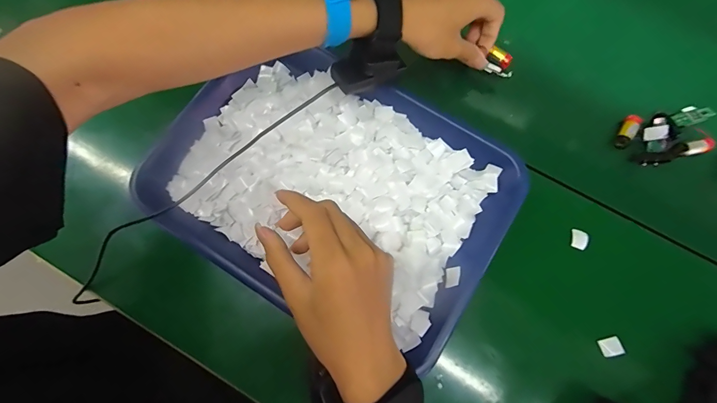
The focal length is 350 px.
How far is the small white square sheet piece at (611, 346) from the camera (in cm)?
33.9
